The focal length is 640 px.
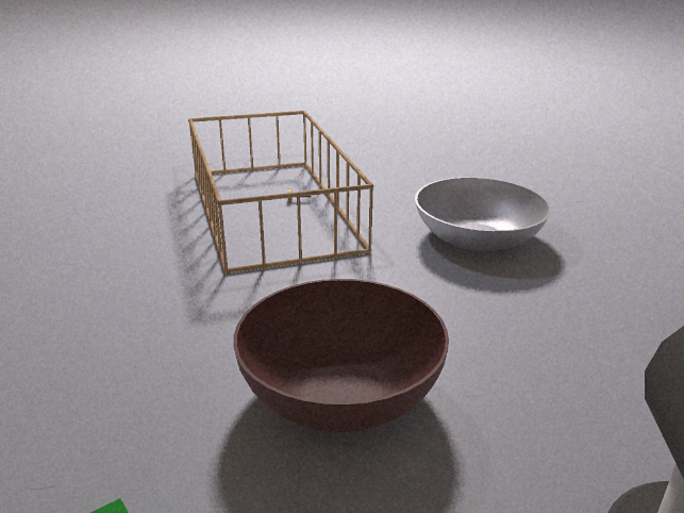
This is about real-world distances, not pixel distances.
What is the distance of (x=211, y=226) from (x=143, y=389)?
33.4cm

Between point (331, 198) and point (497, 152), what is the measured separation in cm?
38.7

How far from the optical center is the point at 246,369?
50.9cm

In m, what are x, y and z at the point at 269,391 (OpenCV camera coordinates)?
(-0.056, 0.104, 0.490)

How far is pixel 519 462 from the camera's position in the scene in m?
0.51

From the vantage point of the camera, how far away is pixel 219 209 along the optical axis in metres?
0.74

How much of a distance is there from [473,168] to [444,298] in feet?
1.45

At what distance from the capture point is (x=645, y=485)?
17.47 inches

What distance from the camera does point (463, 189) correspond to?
3.031 feet

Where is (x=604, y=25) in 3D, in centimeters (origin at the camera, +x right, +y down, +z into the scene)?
(106.8, -94.0, 257.6)

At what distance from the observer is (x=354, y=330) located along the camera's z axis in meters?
0.64

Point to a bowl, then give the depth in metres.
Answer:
(340, 352), 0.629 metres

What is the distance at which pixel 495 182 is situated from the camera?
916 millimetres

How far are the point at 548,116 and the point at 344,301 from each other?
37.50 inches

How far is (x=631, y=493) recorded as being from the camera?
43.8 cm
